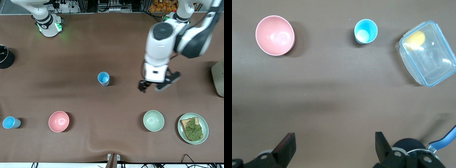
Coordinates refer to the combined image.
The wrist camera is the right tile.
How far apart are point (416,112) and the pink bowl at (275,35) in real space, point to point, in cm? ~63.4 centimetres
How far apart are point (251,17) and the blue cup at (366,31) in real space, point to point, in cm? ~43.9 centimetres
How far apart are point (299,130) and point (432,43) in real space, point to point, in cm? ~60.5 centimetres
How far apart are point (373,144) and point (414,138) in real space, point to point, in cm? ~17.7 centimetres
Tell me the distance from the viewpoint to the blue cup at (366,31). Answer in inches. ~20.0 inches
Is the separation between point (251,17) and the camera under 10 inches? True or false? false
